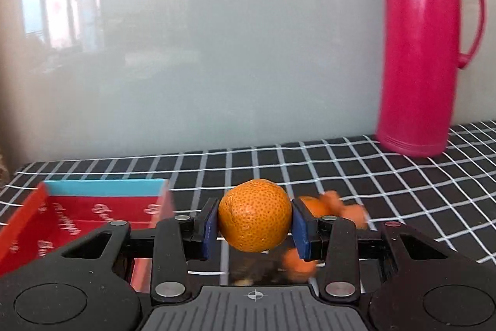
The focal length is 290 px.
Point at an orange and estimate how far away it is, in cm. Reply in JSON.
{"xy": [254, 215], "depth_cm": 11.7}
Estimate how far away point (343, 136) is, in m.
0.521
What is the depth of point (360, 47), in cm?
46.1
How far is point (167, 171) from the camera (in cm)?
42.1
